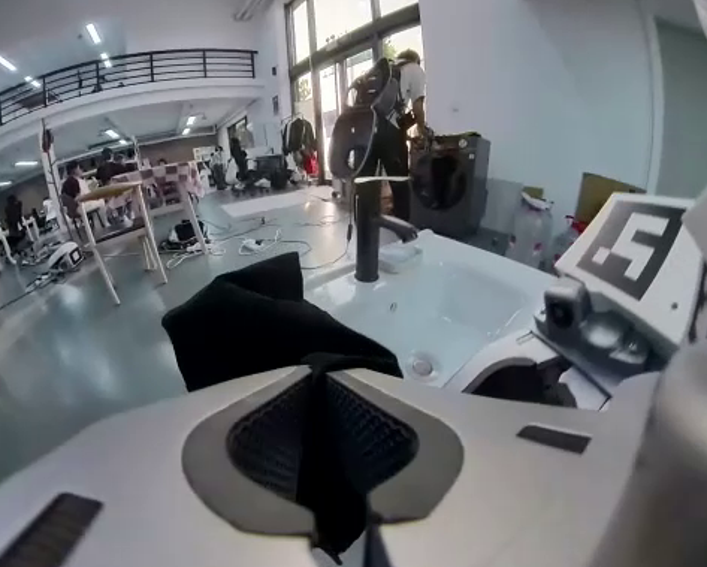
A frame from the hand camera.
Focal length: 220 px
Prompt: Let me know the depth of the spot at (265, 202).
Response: Close to 3087 mm.

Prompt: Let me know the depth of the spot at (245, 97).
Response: Close to 4053 mm.

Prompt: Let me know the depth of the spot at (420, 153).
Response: Close to 1819 mm.

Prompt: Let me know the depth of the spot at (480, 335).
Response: Close to 412 mm.

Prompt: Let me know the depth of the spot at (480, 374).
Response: Close to 141 mm.

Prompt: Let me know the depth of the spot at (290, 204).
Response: Close to 3010 mm.

